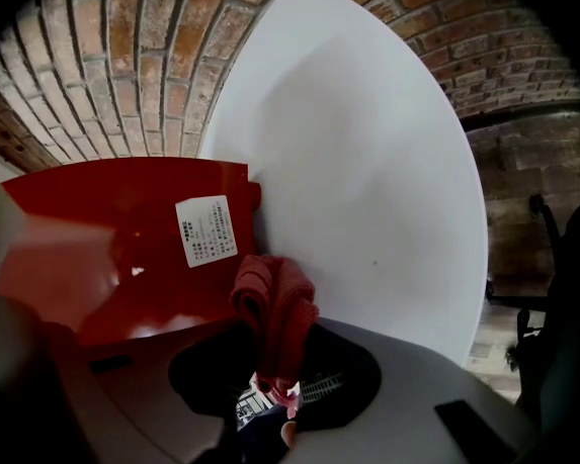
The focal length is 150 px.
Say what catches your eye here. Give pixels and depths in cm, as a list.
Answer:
- red cloth (276, 311): 8.9 cm

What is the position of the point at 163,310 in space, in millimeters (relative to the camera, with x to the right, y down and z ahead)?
(-89, 56, 80)

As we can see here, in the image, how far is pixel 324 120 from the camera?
0.09 m

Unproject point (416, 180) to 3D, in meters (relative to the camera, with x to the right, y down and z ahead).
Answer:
(0.060, -0.025, 0.060)

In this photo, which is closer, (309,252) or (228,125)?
(309,252)

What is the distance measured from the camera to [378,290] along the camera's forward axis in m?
0.08

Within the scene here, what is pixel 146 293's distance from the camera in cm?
7.4

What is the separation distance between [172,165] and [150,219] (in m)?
0.04

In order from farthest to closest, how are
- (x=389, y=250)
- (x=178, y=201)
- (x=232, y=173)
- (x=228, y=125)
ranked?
(x=228, y=125), (x=232, y=173), (x=178, y=201), (x=389, y=250)

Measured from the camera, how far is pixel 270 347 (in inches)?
3.29

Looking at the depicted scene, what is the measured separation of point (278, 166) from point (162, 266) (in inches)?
4.96

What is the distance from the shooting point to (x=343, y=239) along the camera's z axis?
0.09 metres

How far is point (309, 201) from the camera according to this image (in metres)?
0.11

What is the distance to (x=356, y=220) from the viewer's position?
86 mm

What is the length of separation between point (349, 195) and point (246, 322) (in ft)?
0.33

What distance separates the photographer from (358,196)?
0.276 feet

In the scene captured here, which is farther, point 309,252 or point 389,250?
point 309,252

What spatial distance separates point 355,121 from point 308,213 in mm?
69
